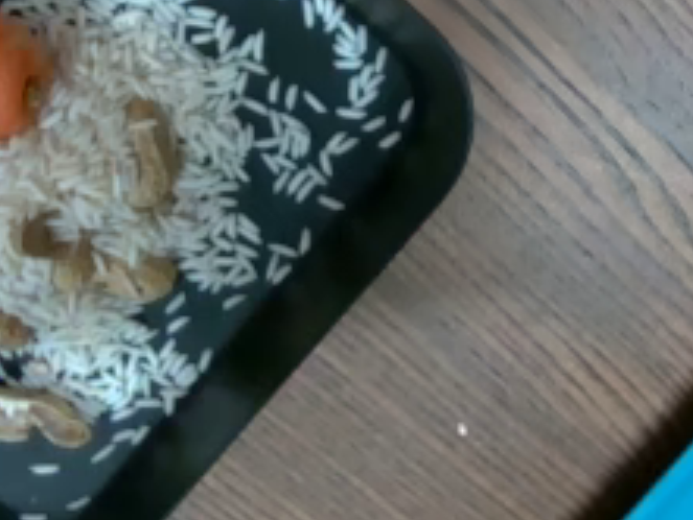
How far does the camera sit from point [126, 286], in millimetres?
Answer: 254 mm.
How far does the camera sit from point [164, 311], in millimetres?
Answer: 259 mm.
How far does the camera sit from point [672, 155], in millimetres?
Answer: 253 mm.
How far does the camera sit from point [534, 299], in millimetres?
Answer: 262 mm.
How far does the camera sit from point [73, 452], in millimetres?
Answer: 270 mm.
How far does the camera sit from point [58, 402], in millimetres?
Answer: 264 mm.
